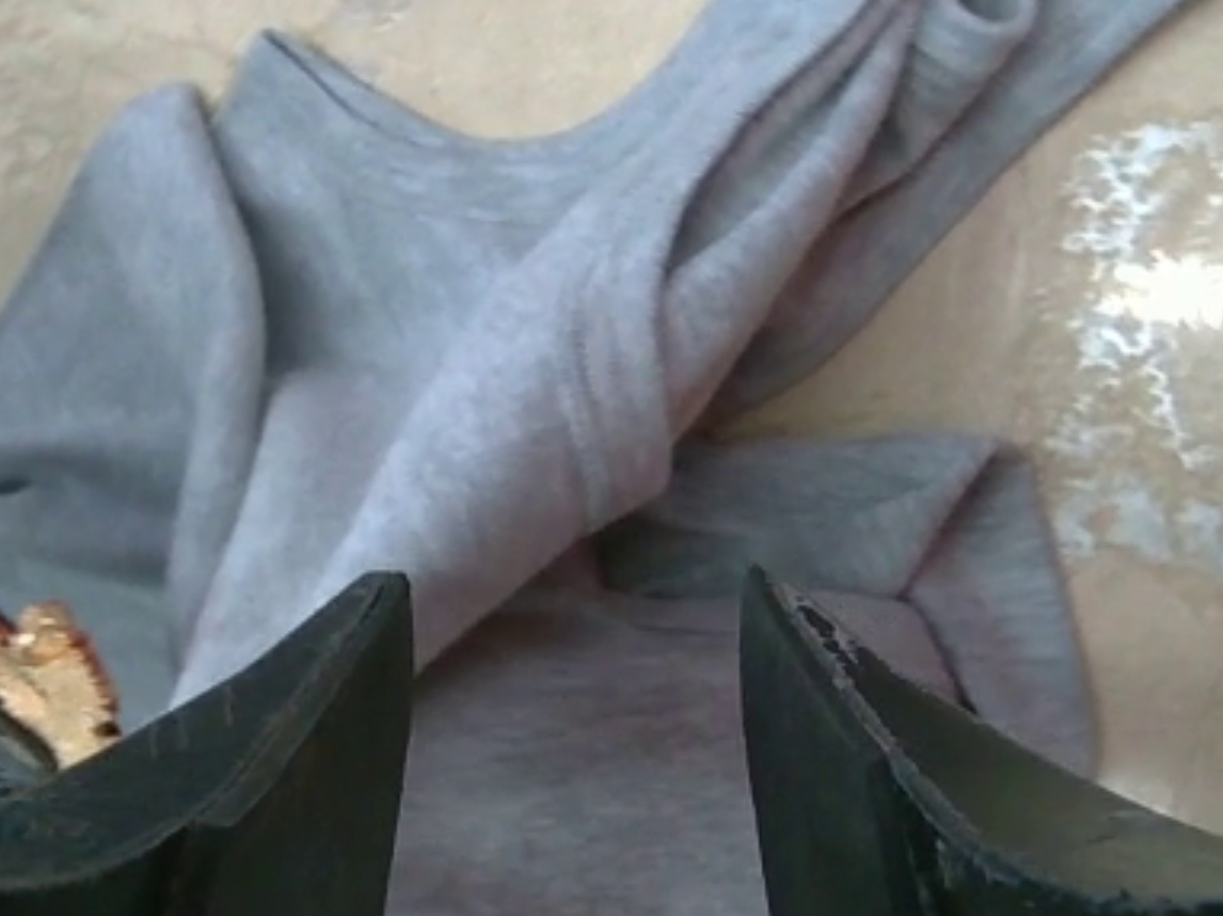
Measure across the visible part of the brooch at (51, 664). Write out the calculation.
Physical span ~ 1.6 cm
Edges: (4, 712), (81, 635)
Apparent span = sqrt((81 - 4)**2 + (712 - 635)**2) = 109 px
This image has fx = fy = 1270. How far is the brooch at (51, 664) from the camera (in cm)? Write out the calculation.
Distance = focal length * physical span / apparent span = 1270 * 1.6 / 109 = 18.6 cm
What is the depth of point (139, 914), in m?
0.060
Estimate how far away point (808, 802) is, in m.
0.103
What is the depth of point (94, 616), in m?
0.327
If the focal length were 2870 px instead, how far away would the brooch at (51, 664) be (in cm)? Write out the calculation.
Distance = focal length * physical span / apparent span = 2870 * 1.6 / 109 = 42.1 cm
